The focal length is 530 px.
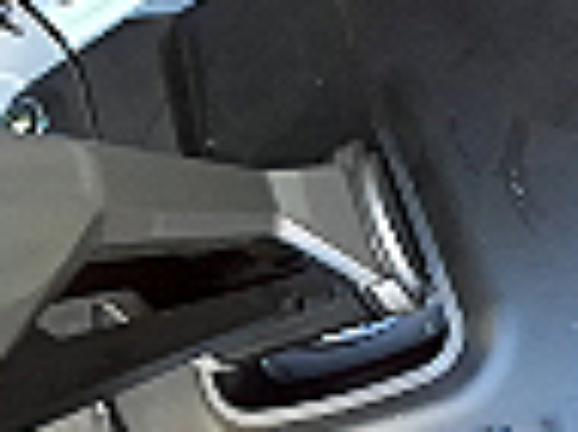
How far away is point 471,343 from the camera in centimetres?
36.9

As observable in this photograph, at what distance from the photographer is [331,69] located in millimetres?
477

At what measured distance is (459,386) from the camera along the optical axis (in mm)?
370

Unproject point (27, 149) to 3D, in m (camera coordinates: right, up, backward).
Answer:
(-0.068, 0.017, -0.144)

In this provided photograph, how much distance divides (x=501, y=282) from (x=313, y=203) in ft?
0.54

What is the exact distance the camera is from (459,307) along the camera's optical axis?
0.37 m

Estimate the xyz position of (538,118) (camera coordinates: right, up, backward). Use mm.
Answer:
(179, 70, -366)

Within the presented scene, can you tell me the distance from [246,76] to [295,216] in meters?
0.29

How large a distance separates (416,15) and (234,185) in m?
0.26

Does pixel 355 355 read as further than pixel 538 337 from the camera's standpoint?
Yes

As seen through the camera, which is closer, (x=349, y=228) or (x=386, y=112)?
(x=349, y=228)

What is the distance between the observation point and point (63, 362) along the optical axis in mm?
147

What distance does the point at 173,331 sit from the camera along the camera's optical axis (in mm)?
187

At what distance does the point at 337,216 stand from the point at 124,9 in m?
0.64

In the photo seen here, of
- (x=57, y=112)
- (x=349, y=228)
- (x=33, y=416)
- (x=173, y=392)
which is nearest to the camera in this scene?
(x=33, y=416)

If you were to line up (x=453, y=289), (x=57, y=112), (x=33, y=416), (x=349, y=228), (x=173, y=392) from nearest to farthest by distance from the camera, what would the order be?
(x=33, y=416) → (x=349, y=228) → (x=453, y=289) → (x=173, y=392) → (x=57, y=112)

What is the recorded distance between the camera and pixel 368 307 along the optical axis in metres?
0.34

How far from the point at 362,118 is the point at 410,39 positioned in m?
0.08

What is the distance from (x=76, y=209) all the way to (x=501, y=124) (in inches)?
12.52

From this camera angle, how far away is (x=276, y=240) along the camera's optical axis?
27.7 cm

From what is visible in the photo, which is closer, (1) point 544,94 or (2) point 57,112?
(1) point 544,94

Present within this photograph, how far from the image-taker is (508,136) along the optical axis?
0.37 meters

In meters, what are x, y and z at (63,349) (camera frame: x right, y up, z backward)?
(-0.061, -0.036, -0.150)
